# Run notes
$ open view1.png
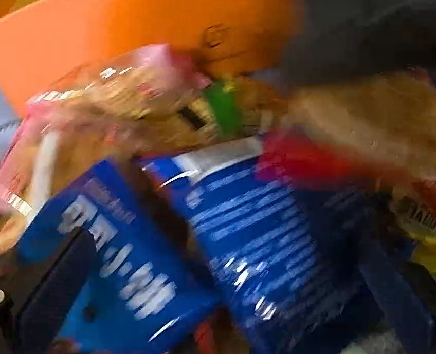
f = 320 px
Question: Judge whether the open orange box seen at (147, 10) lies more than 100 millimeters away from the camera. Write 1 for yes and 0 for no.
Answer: 1

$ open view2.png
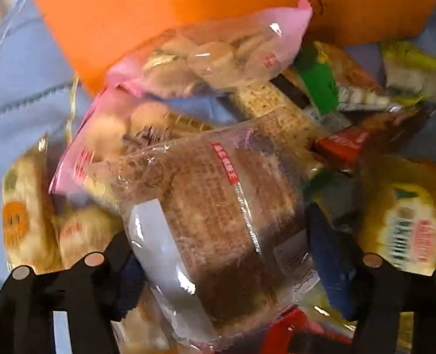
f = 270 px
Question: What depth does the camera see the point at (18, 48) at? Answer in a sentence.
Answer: That's 241 millimeters.

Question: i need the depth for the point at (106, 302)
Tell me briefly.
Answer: Around 72 millimeters.

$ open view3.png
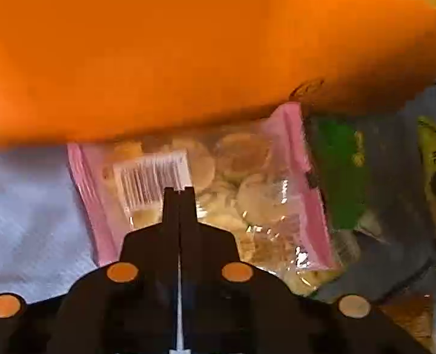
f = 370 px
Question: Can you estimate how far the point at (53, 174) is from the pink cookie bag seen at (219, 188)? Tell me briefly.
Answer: Just about 64 millimeters.

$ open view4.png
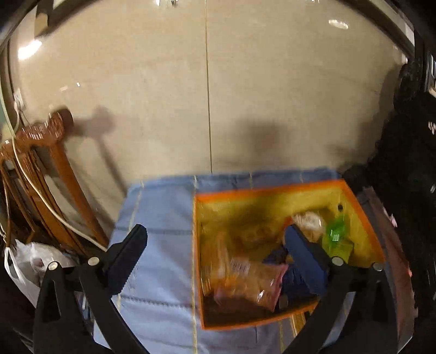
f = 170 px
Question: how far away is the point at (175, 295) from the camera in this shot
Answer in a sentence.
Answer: It's 258 millimeters away.

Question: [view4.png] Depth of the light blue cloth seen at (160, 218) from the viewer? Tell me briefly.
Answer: Looks like 384 millimeters.

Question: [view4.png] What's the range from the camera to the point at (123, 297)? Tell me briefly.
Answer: 240 millimeters from the camera.

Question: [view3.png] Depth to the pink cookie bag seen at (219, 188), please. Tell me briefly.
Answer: Approximately 149 millimeters.

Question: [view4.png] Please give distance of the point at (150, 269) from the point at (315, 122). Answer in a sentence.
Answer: They're about 492 millimeters apart.

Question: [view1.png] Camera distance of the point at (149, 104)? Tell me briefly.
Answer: 185 millimeters, roughly.

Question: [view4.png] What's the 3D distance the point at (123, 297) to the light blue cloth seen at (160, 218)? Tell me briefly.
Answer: Approximately 214 millimeters.

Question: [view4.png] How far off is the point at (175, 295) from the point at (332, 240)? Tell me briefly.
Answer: Close to 324 millimeters.

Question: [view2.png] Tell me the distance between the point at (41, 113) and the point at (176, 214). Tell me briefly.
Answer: Roughly 192 millimeters.

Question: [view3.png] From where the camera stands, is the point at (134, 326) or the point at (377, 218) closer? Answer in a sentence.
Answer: The point at (134, 326) is closer.

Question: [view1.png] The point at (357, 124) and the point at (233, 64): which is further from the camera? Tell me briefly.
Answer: The point at (233, 64), by depth.

